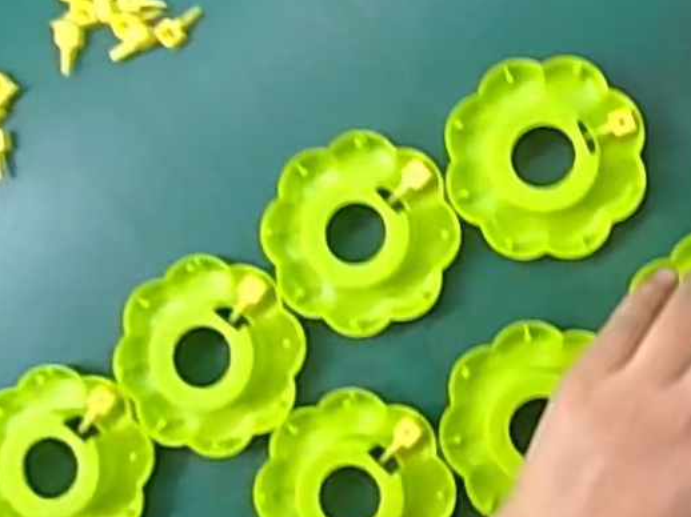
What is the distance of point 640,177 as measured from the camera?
36.1 centimetres

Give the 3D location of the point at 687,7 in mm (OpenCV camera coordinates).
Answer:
(150, -111, 364)

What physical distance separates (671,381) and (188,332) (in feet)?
0.705

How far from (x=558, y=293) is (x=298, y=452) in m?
0.135

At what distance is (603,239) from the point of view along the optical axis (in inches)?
14.56

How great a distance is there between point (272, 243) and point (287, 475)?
103 millimetres

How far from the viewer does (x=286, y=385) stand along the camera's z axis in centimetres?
41.5

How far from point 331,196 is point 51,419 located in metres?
0.159

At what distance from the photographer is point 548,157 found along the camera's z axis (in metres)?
0.369

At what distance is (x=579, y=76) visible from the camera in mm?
369

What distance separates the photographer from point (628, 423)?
11.88 inches

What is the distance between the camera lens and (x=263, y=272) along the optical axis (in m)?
0.414

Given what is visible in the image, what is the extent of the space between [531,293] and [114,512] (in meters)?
0.211

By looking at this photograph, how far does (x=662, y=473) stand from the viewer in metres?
0.298

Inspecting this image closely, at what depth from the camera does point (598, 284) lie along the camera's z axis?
1.242 feet

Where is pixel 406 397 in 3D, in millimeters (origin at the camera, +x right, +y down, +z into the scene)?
(29, 62, 407)

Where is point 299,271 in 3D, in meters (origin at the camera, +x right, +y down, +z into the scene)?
(-0.018, 0.005, 0.413)

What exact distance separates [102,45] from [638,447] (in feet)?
1.027
